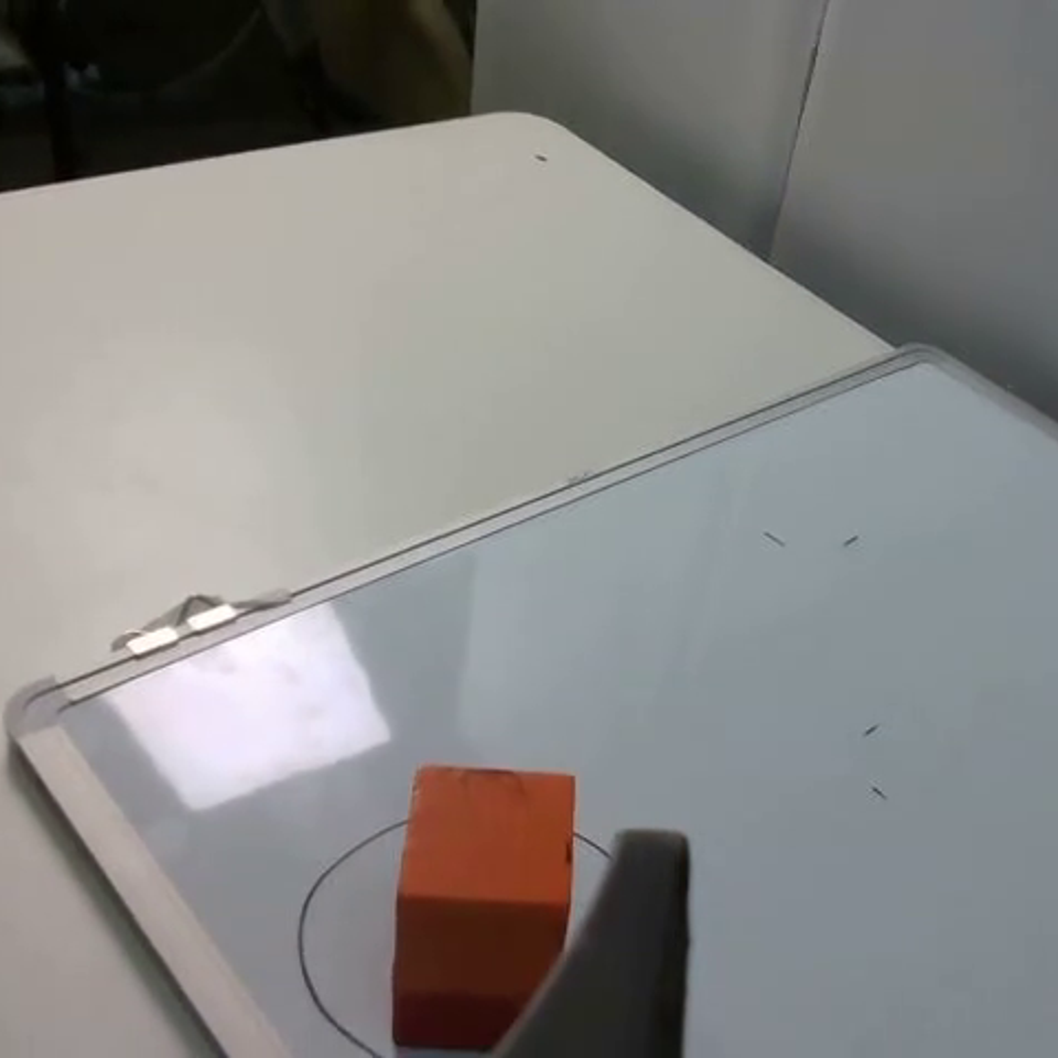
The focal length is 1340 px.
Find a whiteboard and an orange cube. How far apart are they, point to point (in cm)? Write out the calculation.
Whiteboard: at (995, 748), depth ≈ 60.4 cm
Orange cube: at (486, 869), depth ≈ 39.6 cm
Gap in the image plane ≈ 20.3 cm
Depth gap = 60.4 - 39.6 = 20.8 cm
Distance = sqrt(gap in the image plane^2 + depth gap^2) = sqrt(20.3^2 + 20.8^2) = 29.1 cm
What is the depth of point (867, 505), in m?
0.731
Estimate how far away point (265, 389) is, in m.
0.740
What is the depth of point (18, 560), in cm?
61.0
